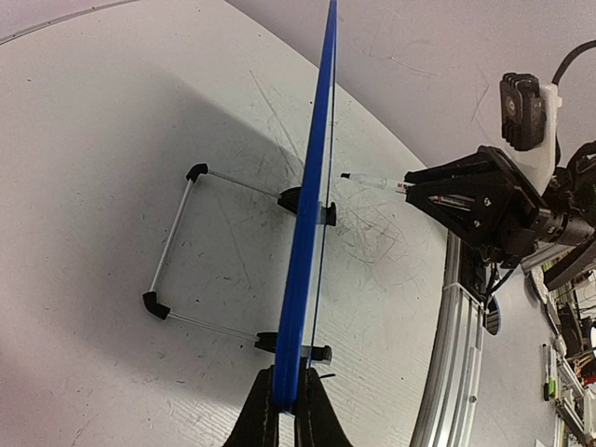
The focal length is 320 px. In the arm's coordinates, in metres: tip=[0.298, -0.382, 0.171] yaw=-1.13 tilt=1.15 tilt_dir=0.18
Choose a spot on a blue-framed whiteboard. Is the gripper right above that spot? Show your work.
Blue-framed whiteboard: pixel (303, 283)
Where the gripper would land: (184, 395)
Error right in the image ~ -0.014 m (as if seen from straight overhead; perspective puts the point's pixel right of the landing spot)
Error up in the image ~ 0.019 m
Image right, in the arm's axes = (cos(yaw), sin(yaw)) = (cos(-1.13), sin(-1.13)) = (0.427, -0.904)
Image up, in the arm's axes = (-sin(yaw), cos(yaw)) = (0.904, 0.427)
Move = error right * image right + error up * image up = -0.014 * (0.427, -0.904) + 0.019 * (0.904, 0.427) = (0.011, 0.021) m
Target = tip + move = (0.298, -0.382) + (0.011, 0.021) = (0.309, -0.361) m
Distance to move = sqrt(0.011**2 + 0.021**2) = 0.024 m
Lined up (within 0.02 m)? 0.024 >= 0.02, so no
